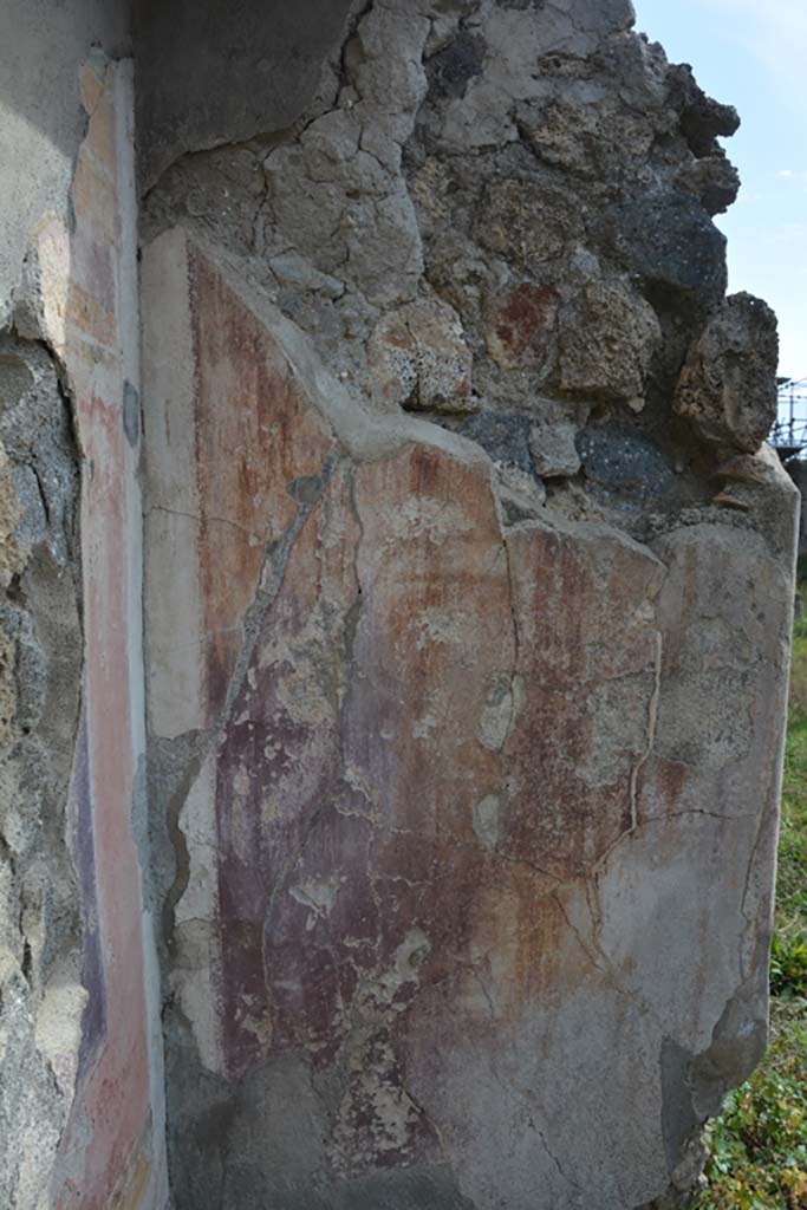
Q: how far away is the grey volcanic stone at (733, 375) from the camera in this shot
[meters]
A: 1.70 m
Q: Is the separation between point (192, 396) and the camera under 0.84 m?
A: no
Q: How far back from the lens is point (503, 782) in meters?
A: 1.74 m
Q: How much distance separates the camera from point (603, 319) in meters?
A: 1.72 m
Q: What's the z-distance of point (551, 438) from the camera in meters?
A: 1.73 m
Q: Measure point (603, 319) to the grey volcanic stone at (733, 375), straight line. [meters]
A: 0.19 m
